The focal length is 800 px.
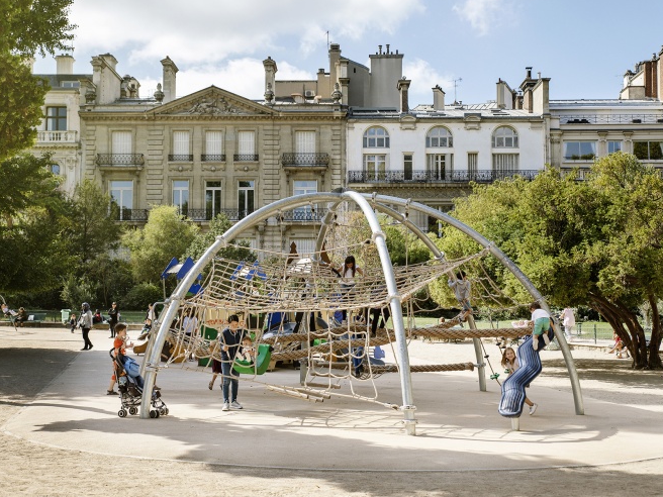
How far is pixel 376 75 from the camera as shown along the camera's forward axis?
62.9 m

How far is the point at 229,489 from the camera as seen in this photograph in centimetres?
871

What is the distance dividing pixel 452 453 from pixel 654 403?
27.5 ft

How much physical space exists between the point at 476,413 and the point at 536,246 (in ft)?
29.3

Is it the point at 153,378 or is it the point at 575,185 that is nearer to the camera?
the point at 153,378

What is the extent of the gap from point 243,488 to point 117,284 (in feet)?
148

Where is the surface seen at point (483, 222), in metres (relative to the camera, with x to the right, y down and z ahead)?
(5.20, -0.88, 27.15)

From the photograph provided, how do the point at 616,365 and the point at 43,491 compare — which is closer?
the point at 43,491

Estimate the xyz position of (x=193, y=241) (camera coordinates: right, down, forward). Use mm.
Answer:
(-8898, -425, 51429)

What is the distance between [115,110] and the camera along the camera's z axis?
57471 mm

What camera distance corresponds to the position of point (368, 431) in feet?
42.1

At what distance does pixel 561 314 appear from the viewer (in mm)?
40826

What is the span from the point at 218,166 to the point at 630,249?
3921cm

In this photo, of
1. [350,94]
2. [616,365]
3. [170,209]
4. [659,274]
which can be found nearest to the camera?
[659,274]

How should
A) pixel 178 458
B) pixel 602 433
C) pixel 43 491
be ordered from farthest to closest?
pixel 602 433
pixel 178 458
pixel 43 491

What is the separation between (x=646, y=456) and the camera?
10.9 metres

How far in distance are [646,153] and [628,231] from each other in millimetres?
35015

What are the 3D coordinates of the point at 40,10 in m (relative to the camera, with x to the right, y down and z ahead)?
(-6.90, -5.65, 18.97)

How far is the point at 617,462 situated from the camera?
10.4 meters

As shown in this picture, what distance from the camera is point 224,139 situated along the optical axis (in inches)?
2246

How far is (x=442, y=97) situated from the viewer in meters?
59.8

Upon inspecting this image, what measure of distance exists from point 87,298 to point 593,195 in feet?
111

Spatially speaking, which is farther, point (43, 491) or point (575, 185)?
point (575, 185)
